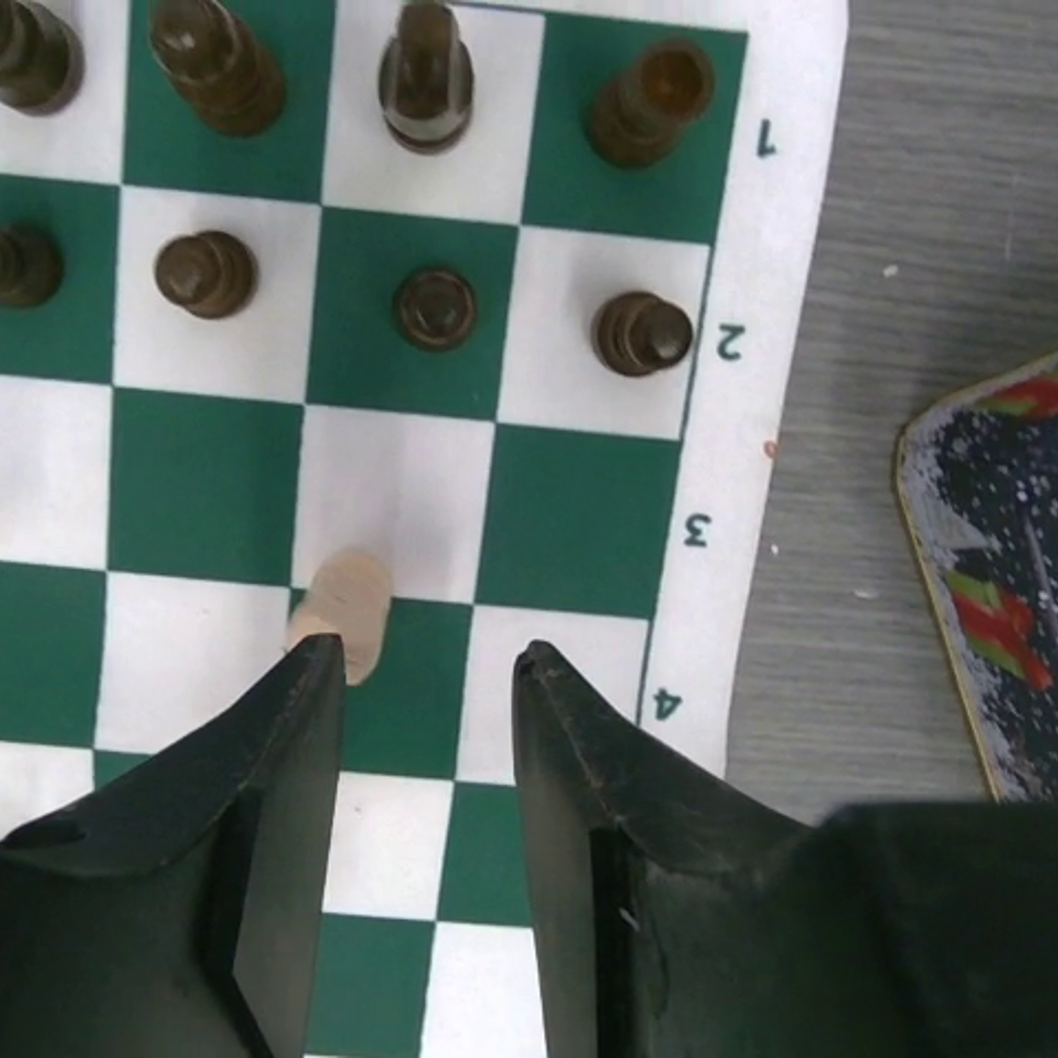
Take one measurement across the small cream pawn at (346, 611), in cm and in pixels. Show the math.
Actual size ~ 1.5 cm
Endpoints: (308, 590), (381, 631)
Size in pixels = sqrt((381 - 308)**2 + (631 - 590)**2) = 84 px
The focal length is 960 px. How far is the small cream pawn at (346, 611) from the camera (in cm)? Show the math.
Distance from the camera = focal length * actual size / size in pixels = 960 * 1.5 / 84 = 17.1 cm
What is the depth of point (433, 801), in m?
0.201
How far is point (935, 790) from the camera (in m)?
0.205
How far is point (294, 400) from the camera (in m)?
0.183
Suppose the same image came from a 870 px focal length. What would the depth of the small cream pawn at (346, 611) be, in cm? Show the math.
Distance from the camera = focal length * actual size / size in pixels = 870 * 1.5 / 84 = 15.5 cm
